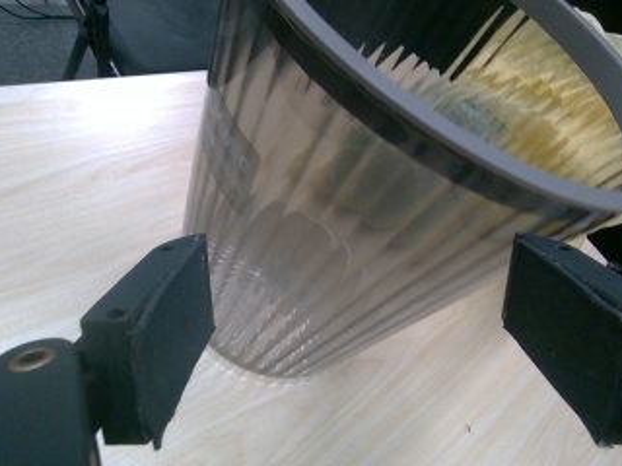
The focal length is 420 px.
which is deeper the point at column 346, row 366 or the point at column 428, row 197 Comparing how far the point at column 346, row 366 and the point at column 428, row 197 are from the camera, the farther is the point at column 346, row 366.
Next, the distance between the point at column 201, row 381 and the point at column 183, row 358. The 3D distance between the point at column 201, row 381 and the point at column 183, row 358 comes to 23.0 cm.
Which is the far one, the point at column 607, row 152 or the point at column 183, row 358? Of the point at column 607, row 152 and the point at column 183, row 358, the more distant from the viewpoint is the point at column 607, row 152.
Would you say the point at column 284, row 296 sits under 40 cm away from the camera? Yes.
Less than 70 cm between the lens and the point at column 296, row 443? Yes.
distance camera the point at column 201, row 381 The point at column 201, row 381 has a depth from the camera of 29.5 cm.
